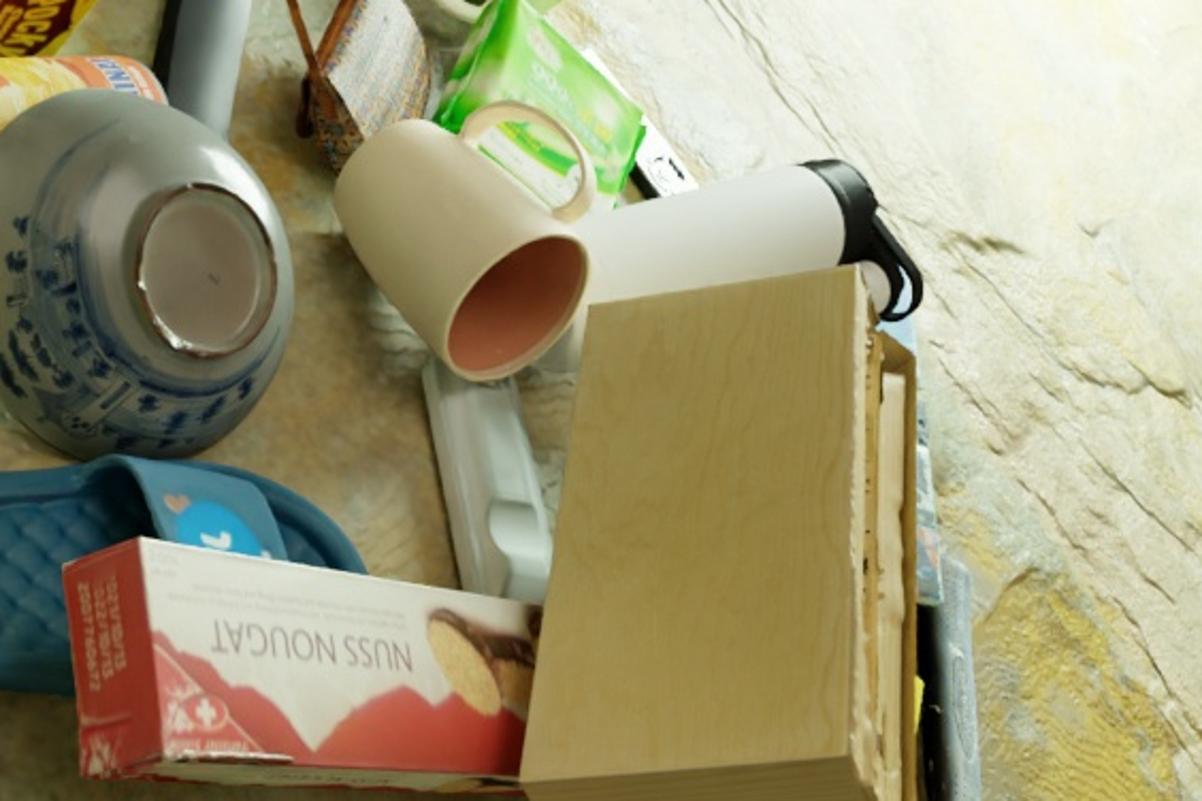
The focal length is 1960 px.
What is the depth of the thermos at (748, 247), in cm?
97.7
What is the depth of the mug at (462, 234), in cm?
87.4
